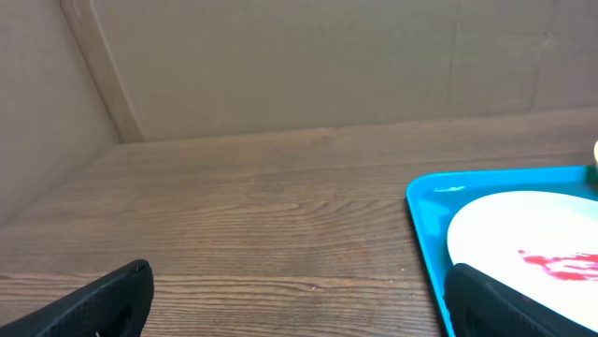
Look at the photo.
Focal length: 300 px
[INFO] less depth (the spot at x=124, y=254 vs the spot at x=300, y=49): the spot at x=124, y=254
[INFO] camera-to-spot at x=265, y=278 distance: 305 millimetres
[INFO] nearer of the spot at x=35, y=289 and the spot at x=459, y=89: the spot at x=35, y=289
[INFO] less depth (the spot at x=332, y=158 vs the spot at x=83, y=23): the spot at x=332, y=158
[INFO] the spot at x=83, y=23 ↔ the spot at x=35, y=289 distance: 514 millimetres
